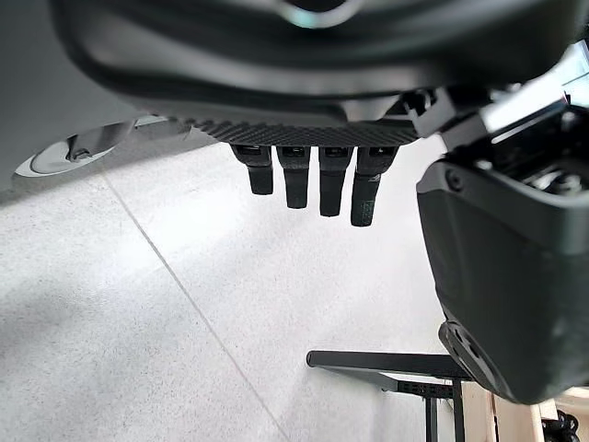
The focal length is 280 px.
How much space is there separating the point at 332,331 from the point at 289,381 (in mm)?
159

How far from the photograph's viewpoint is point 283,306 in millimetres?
569

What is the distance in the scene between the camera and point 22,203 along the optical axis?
0.339 metres

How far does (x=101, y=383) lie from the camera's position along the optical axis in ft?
1.122

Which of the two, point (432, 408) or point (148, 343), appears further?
point (432, 408)

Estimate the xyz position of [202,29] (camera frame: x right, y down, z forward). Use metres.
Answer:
(-0.017, -0.032, 0.045)

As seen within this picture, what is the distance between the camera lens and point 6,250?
1.046ft

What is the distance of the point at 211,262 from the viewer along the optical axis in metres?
0.487

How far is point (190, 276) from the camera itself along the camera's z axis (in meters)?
0.455

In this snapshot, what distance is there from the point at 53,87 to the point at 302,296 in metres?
0.507

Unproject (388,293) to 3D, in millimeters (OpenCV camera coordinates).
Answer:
(247, 192, 857)

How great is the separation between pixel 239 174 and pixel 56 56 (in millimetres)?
406

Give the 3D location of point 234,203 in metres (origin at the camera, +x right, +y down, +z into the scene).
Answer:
(-0.149, -0.053, 0.560)

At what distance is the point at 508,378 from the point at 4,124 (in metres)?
0.339

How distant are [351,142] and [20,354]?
430mm

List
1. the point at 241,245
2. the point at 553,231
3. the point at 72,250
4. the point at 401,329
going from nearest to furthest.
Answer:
1. the point at 553,231
2. the point at 72,250
3. the point at 241,245
4. the point at 401,329

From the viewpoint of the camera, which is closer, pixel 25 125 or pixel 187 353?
pixel 25 125

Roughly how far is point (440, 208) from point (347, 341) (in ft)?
2.154

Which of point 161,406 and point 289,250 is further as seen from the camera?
point 289,250

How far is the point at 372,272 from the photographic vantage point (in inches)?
32.58

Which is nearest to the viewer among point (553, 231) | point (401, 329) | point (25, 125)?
point (553, 231)

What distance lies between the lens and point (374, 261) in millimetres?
848

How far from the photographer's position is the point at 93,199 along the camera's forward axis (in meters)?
0.393
